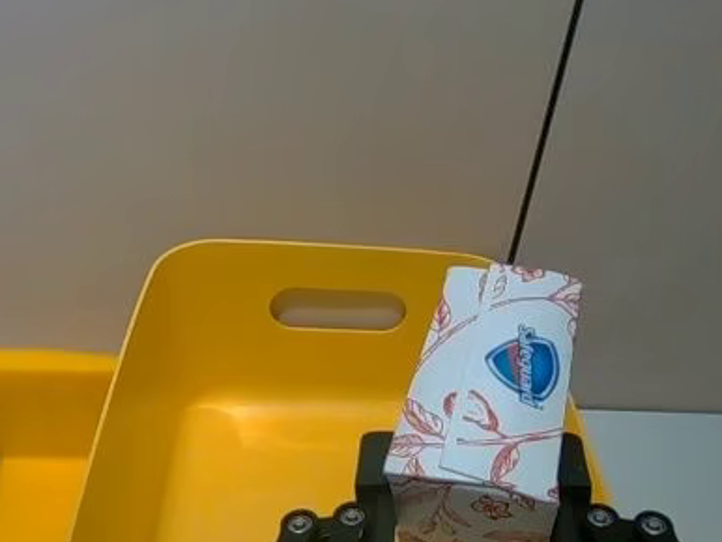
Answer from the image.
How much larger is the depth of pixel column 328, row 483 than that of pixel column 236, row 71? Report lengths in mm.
Estimated 69 millimeters.
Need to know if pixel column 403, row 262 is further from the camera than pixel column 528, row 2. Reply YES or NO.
YES
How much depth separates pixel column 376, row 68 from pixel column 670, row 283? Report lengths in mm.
Roughly 80 millimeters farther from the camera.
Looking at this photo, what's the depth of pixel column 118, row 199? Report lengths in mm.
The depth is 397 millimeters.
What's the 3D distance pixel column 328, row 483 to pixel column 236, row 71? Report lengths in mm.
The distance is about 232 millimeters.
